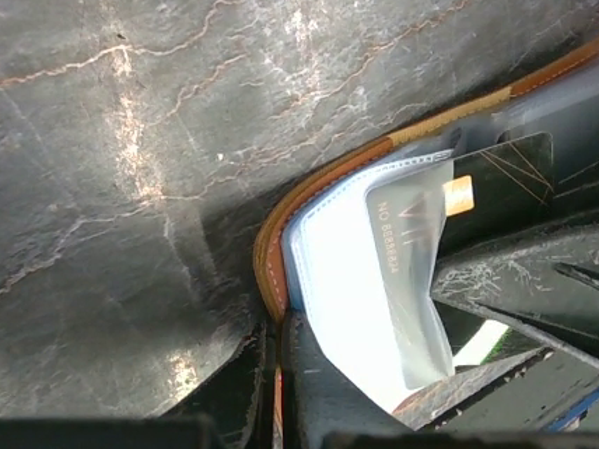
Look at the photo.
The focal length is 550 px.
what depth is the spot at pixel <76, 322> at
A. 2.3 inches
B. 4.7 inches
C. 9.3 inches
D. 1.2 inches
B

From where this photo was taken, how far away is the spot at pixel <574, 206>?
A. 4.3 inches
B. 2.9 inches
C. 6.5 inches
C

Please report the distance between the lens and the spot at pixel <524, 347>.
A. 3.9 inches
B. 7.8 inches
B

Which one is deeper in the image, the spot at pixel <504, 245> or the spot at pixel <189, 258>?
A. the spot at pixel <504, 245>
B. the spot at pixel <189, 258>
A

What's the z-distance of the spot at pixel <199, 348> from the camera?
A. 10.0 inches
B. 3.1 inches
C. 5.5 inches
D. 18.1 inches
C

